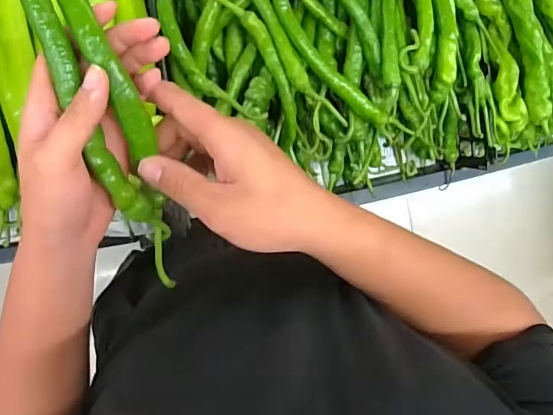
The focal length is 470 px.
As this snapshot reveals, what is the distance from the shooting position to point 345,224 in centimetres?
29.7

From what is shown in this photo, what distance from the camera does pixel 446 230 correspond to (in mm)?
1662

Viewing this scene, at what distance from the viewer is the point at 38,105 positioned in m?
0.244

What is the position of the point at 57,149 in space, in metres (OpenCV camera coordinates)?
(-0.115, -0.030, 0.230)

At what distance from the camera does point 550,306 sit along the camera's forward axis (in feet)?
6.312

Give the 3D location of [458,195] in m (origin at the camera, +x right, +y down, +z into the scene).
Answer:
(0.665, -0.034, 1.640)

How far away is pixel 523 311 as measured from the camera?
34.0cm

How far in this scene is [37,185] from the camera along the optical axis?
0.769 ft

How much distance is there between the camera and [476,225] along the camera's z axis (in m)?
1.705

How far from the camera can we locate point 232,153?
0.908 ft

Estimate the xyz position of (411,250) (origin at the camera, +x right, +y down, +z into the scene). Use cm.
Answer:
(9.0, 2.9, 30.7)

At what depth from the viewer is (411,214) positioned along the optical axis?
1587 mm
